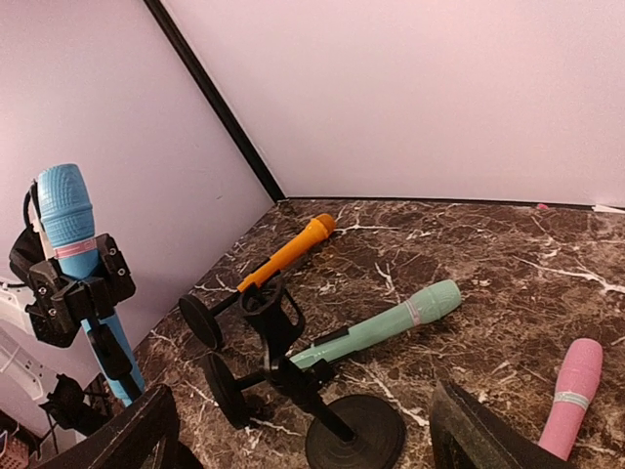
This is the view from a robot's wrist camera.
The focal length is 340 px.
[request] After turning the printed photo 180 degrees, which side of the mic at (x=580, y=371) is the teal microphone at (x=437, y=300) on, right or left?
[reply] right
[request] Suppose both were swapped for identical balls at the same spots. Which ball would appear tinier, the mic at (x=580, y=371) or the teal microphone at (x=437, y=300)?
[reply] the teal microphone
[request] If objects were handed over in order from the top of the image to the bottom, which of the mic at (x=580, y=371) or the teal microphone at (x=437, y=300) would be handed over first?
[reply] the teal microphone
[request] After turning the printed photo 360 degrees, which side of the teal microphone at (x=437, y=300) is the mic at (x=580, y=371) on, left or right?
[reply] right
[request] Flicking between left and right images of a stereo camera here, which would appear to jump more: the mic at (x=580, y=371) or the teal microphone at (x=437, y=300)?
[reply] the mic
